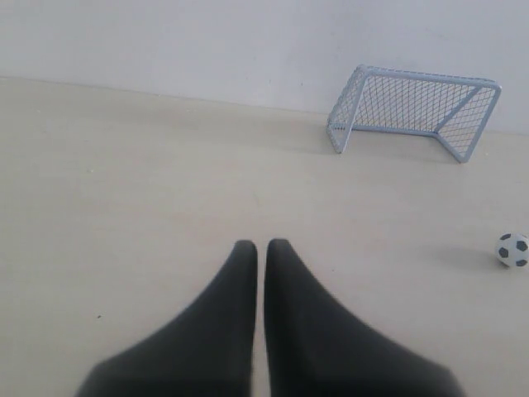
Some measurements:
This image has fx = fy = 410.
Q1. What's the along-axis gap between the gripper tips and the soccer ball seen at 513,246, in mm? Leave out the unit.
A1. 255

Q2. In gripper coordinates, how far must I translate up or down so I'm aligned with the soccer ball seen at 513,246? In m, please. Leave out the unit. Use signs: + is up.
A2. -0.130

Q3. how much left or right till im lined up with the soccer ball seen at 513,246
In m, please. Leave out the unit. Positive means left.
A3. -0.244

